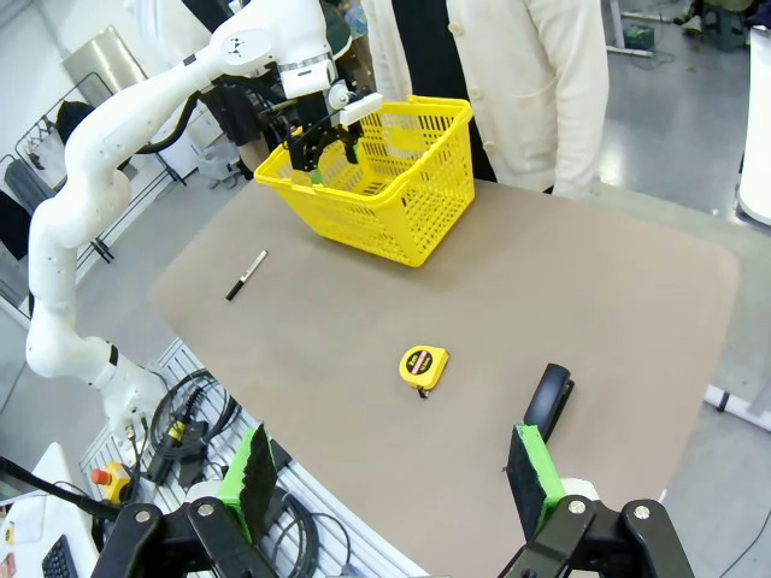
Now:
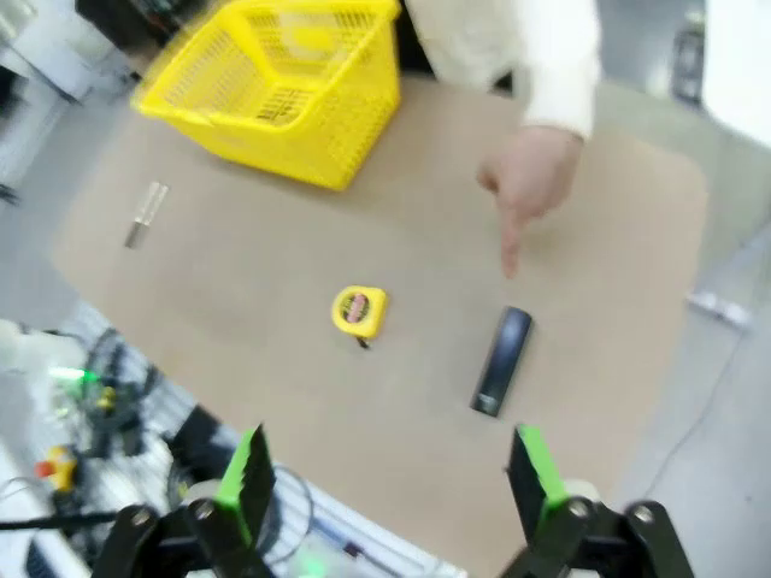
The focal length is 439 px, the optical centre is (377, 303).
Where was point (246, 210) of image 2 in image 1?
[334, 280]
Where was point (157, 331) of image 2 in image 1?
[236, 373]
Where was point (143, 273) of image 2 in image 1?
[233, 325]
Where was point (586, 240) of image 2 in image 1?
[623, 311]
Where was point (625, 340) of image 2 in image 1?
[654, 396]
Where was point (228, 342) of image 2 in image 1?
[300, 387]
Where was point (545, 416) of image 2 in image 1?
[576, 462]
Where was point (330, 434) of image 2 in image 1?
[379, 471]
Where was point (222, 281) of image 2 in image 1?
[304, 336]
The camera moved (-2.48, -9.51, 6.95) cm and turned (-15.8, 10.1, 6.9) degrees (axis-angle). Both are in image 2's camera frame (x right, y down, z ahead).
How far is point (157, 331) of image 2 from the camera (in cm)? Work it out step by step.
Same point in image 1: (236, 373)
Lens distortion: too large to triangulate
Depth by eye ≈ 71.6 cm
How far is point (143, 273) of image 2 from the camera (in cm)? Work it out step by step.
Same point in image 1: (233, 325)
Lens distortion: too large to triangulate
Depth by eye ≈ 79.0 cm
